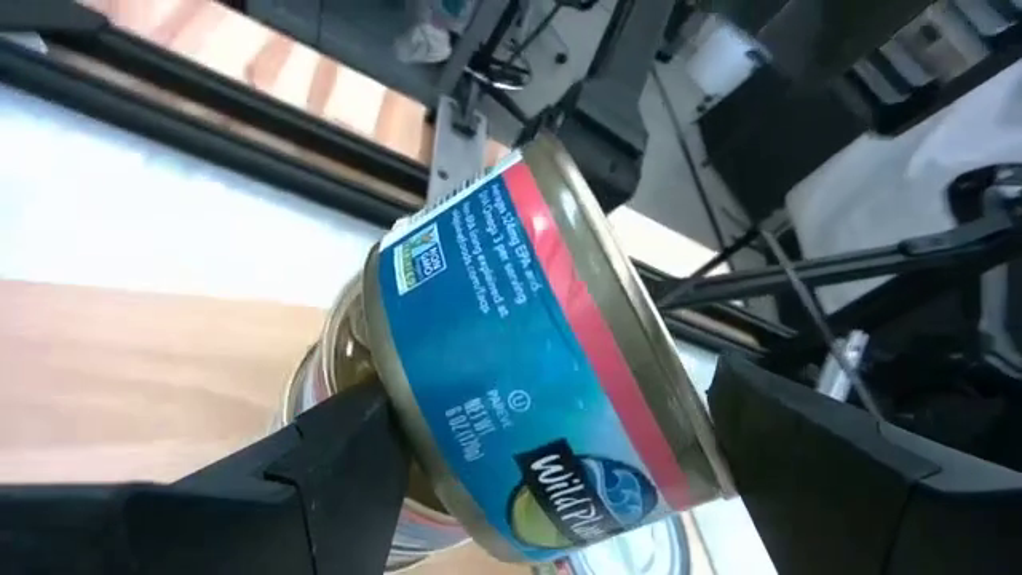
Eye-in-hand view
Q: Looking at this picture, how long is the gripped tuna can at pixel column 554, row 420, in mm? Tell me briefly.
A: Roughly 72 millimeters at its longest.
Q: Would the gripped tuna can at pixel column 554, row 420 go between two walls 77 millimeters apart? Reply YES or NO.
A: YES
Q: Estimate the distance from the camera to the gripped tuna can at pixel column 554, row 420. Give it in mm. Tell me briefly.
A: Estimated at 87 millimeters.
